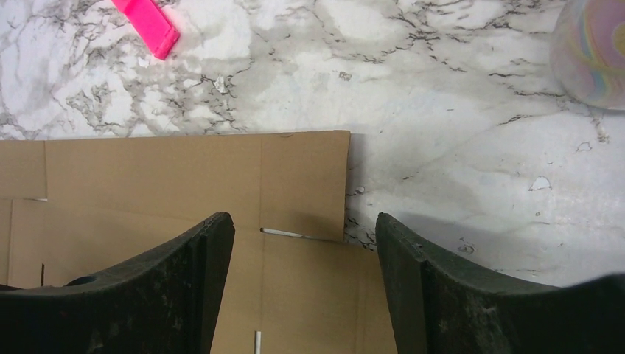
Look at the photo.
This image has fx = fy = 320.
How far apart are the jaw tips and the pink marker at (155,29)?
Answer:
approx 19.4 cm
